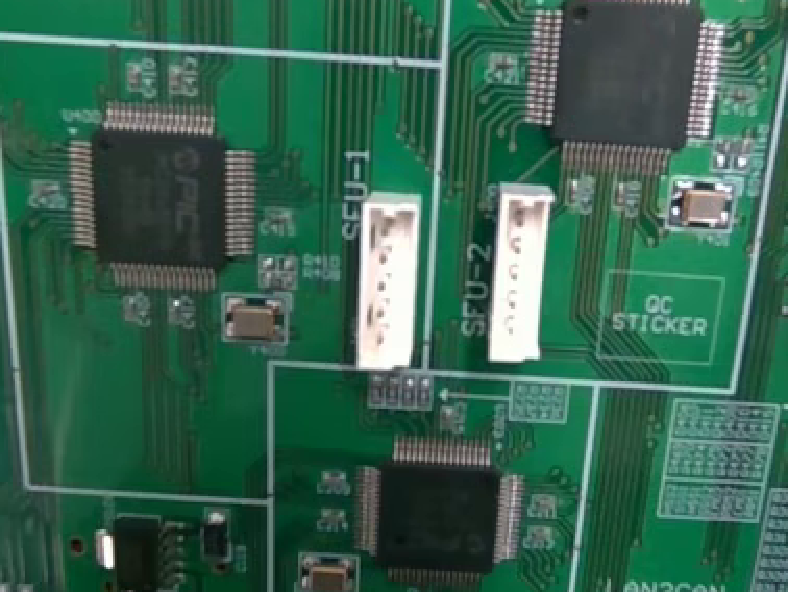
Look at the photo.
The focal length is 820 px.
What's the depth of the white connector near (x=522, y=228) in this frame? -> 60 mm
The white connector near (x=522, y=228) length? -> 13 mm
